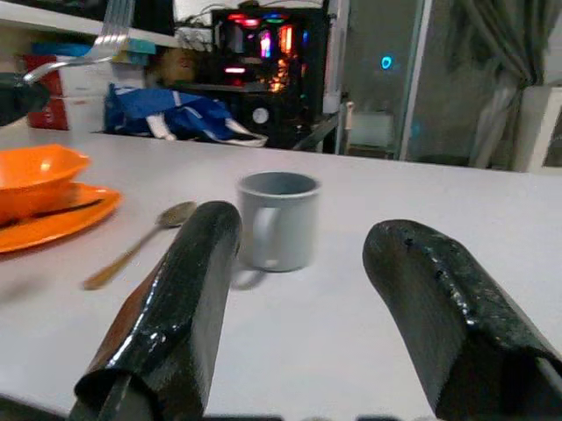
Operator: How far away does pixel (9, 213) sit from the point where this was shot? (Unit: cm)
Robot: The depth is 41.8 cm.
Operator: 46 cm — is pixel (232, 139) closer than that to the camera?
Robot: Nope
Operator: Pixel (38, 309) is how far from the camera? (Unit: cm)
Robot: The depth is 28.1 cm.
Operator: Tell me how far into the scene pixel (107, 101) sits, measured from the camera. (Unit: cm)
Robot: It's roughly 112.9 cm from the lens.
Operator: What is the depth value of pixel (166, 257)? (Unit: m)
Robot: About 0.070 m from the camera.
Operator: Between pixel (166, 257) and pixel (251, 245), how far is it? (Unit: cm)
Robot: It's about 26.2 cm.
